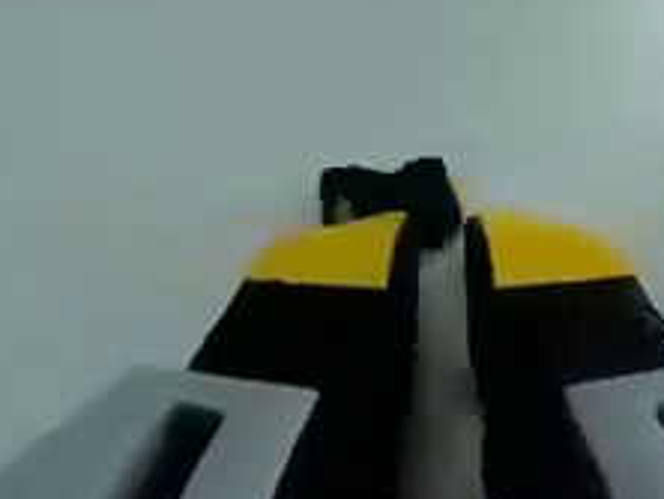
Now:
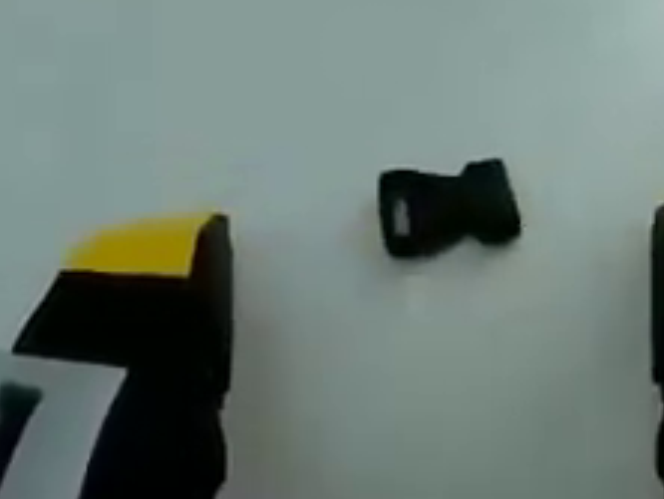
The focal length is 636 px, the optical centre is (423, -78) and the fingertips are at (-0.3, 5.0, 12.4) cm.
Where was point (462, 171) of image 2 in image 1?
[400, 169]
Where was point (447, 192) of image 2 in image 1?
[385, 189]
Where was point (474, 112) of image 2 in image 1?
[429, 117]
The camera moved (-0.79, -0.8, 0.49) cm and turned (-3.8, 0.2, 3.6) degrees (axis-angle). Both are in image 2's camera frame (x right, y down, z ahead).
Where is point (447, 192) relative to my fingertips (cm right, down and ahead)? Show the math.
In image 1: (385, 189)
Lens distortion: noticeable, but triangulation still works here
With the camera's turn undone = (385, 189) rotated by (3.8, -0.2, -3.6) degrees = (399, 143)
Disparity in y = 143 − 192 = -49 px
Pixels from centre = 143 − (-78) = 221 px
Depth = (focal length × move down − pixels from centre × move ahead) / disparity = (636 × (-0.8) − 221 × 0.49) / (-49) = (-508.8 − 108.29) / (-49) = -617.09 / (-49) = 12.6 cm
Right of the camera ≈ 0.5 cm
Down from the camera ≈ 5.7 cm
Offset = (right, down, depth) − fingertips = (0.5, 5.7, 12.6) − (-0.3, 5.0, 12.4) = (0.8, 0.7, 0.2) cm
Would the fingertips close on that exact spot? yes
